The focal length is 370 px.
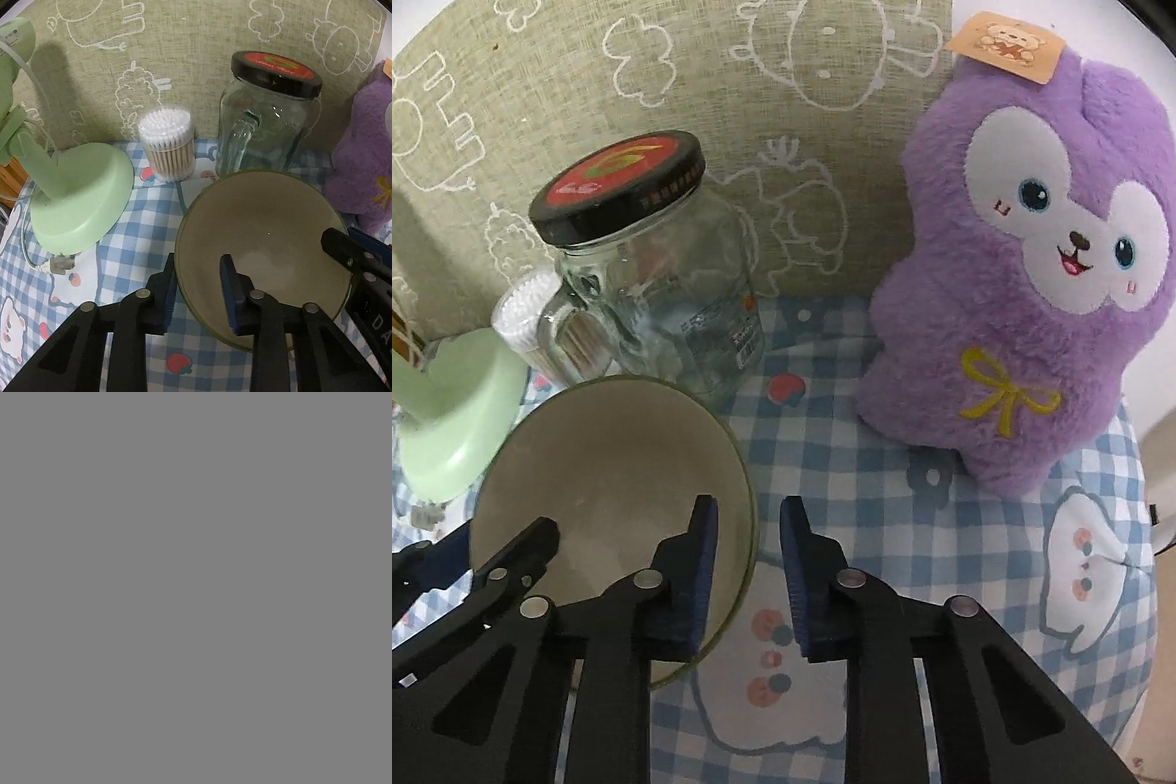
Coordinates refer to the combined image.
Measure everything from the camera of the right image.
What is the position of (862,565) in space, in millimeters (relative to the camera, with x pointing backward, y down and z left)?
(-159, 81, -39)

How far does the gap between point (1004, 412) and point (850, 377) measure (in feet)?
0.331

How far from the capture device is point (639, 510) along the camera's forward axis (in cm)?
15.1

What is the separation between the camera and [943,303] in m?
0.130

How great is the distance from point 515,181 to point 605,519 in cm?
21.6

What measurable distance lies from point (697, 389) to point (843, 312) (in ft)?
0.361

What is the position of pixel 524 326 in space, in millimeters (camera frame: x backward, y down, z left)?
(-173, -40, 147)

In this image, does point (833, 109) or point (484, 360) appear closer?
point (833, 109)

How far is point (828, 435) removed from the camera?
0.198 meters

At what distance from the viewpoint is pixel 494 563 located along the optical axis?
0.293ft

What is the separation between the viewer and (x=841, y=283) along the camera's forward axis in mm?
235

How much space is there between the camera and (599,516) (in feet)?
0.491

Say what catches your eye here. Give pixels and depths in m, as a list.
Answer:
- bowl (617, 465): 0.152 m
- purple plush toy (1040, 271): 0.098 m

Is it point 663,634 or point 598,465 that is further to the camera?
point 598,465

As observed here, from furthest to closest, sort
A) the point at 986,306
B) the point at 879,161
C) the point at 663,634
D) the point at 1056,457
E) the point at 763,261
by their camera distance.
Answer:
1. the point at 763,261
2. the point at 879,161
3. the point at 1056,457
4. the point at 986,306
5. the point at 663,634

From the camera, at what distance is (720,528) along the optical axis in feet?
0.391

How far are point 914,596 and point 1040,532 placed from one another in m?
0.081

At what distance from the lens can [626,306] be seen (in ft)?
0.430
